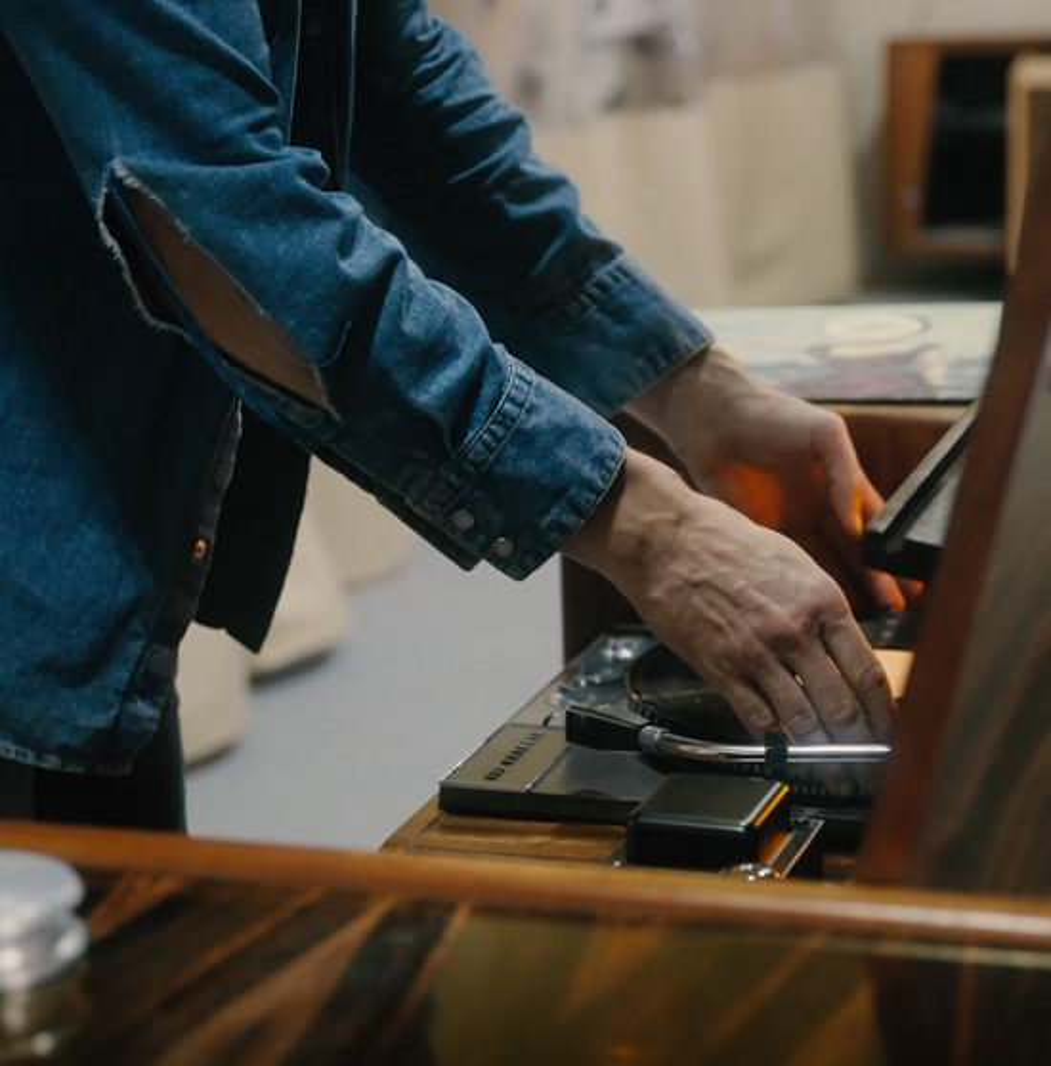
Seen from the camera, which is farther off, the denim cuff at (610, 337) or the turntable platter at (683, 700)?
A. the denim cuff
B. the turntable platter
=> A
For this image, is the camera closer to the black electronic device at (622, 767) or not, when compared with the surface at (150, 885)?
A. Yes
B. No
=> B
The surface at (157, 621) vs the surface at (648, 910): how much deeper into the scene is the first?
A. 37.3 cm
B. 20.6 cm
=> A
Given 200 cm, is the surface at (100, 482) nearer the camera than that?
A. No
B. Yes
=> B
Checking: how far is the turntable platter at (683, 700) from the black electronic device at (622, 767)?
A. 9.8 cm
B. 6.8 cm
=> B
